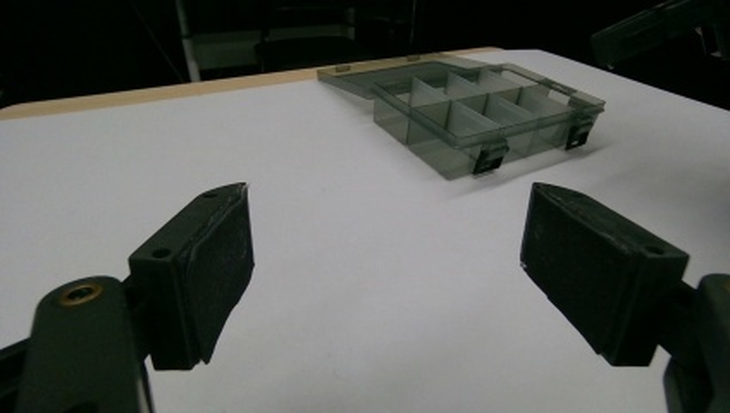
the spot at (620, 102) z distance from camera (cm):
50
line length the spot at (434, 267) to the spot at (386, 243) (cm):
4
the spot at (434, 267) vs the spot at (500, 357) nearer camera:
spot at (500, 357)
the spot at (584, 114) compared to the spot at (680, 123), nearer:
spot at (584, 114)
